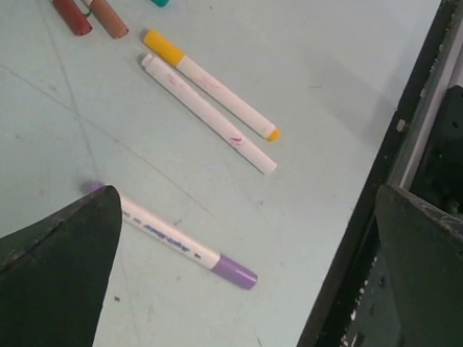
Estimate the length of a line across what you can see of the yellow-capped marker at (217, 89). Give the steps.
True size ≈ 12.3 cm
Opposite edges: (145, 33), (278, 137)
Apparent size = √((278 − 145)² + (137 − 33)²) = 169 px
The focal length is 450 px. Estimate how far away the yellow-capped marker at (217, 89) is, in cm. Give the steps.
Depth = focal length × true size ÷ apparent size = 450 × 12.3 ÷ 169 = 32.8 cm
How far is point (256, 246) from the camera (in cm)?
31.6
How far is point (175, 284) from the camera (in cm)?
28.3
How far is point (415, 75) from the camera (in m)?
0.455
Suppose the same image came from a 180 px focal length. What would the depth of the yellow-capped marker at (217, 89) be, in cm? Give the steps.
Depth = focal length × true size ÷ apparent size = 180 × 12.3 ÷ 169 = 13.1 cm
